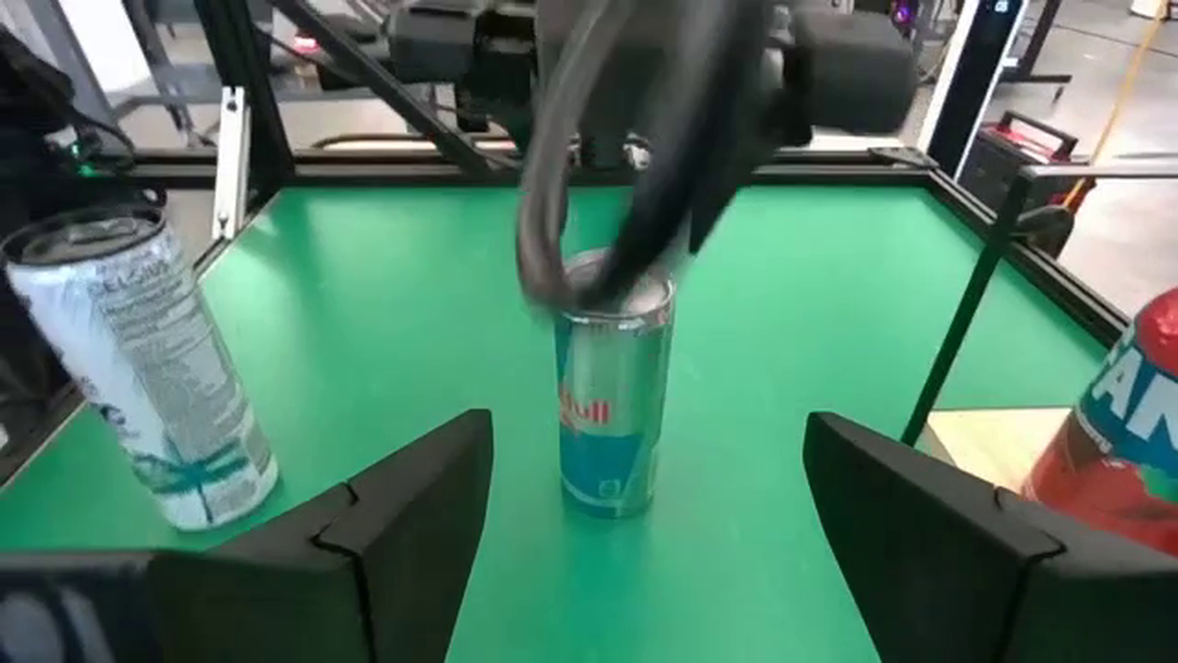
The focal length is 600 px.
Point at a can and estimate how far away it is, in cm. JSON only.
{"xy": [613, 415], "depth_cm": 27.4}
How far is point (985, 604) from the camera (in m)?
0.07
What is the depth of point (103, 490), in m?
0.33
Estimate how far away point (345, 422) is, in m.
0.37
